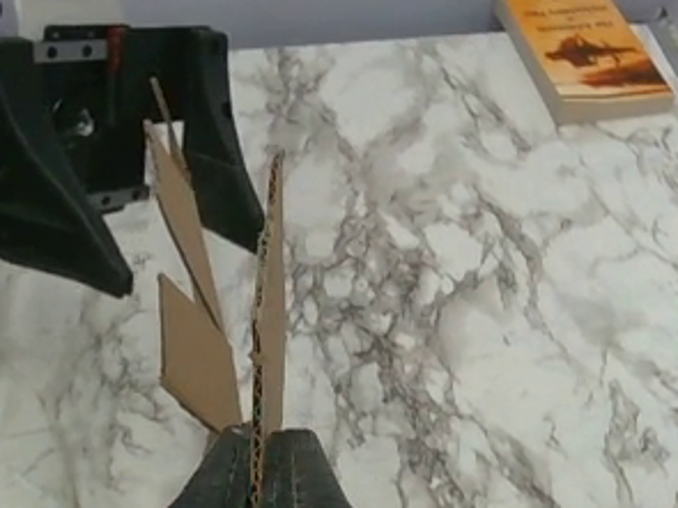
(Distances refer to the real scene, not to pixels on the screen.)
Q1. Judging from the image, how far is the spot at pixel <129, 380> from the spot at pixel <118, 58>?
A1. around 24.9 cm

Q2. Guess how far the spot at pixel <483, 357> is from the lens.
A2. around 63.7 cm

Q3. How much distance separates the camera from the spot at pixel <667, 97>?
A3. around 80.8 cm

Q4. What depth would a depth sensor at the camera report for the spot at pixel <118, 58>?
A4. around 45.0 cm

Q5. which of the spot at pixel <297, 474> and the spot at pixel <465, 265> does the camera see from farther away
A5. the spot at pixel <465, 265>

